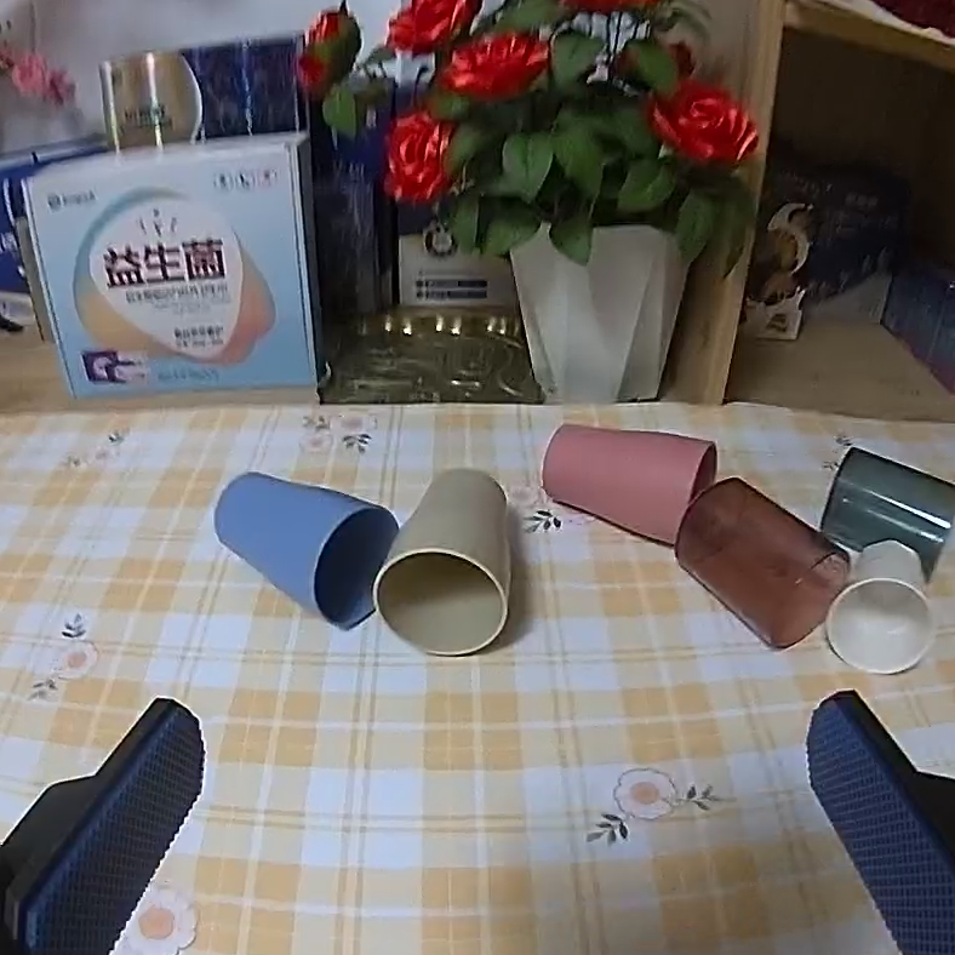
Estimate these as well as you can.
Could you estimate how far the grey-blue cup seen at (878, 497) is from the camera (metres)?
About 0.47 metres from the camera.
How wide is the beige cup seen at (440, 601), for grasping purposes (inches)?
About 3 inches, judging by the image.
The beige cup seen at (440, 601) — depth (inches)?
Approximately 17 inches.
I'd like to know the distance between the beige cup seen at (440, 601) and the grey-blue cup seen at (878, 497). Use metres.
Around 0.30 metres, point to point.
